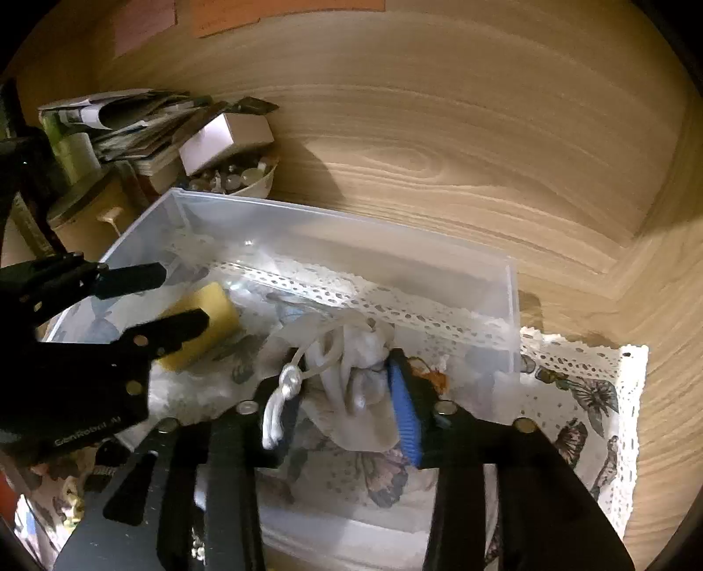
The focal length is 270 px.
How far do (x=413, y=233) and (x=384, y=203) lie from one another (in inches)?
5.94

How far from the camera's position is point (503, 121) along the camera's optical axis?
0.169 metres

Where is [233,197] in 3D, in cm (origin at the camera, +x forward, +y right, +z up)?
(16.5, -7.5, 6.3)

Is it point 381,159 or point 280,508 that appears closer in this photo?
point 280,508

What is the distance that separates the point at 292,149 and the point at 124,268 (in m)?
0.206

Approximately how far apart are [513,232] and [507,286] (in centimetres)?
16.8

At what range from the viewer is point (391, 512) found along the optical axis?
0.113m

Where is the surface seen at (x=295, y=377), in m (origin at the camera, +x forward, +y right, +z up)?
(0.095, -0.018, -0.031)

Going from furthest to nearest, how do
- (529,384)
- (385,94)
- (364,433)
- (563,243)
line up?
(563,243) → (385,94) → (529,384) → (364,433)

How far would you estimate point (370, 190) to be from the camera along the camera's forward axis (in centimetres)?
27.2

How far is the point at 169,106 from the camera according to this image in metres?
0.193

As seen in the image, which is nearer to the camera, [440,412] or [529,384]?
[440,412]

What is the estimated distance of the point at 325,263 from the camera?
0.210 meters

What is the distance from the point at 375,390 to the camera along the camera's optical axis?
112mm

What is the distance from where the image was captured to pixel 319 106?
214 mm

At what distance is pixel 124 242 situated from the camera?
0.145 metres

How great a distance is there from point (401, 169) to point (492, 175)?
0.296 feet

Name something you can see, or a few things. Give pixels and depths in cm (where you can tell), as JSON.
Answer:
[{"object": "butterfly-print cloth", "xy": [585, 395]}, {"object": "bin", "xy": [352, 220], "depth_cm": 14.9}, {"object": "white drawstring pouch", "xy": [360, 378], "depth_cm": 11.1}, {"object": "sponge", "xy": [222, 316], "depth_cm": 15.0}]
